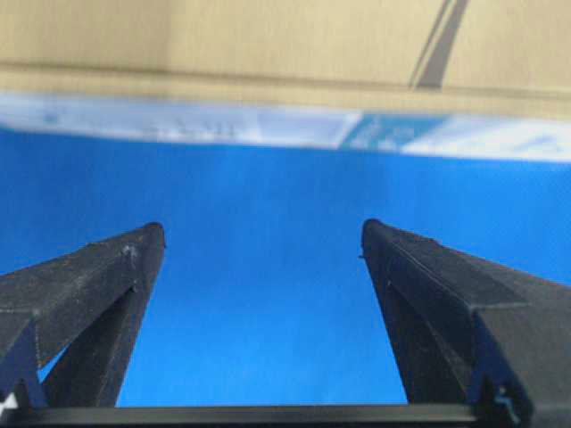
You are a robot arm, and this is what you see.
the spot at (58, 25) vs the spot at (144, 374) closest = the spot at (58, 25)
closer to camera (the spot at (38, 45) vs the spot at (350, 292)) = the spot at (38, 45)
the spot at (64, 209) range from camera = 19.3 centimeters
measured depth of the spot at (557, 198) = 19.0 centimeters
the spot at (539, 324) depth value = 9.0 centimeters
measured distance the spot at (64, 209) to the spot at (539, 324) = 15.4 centimeters
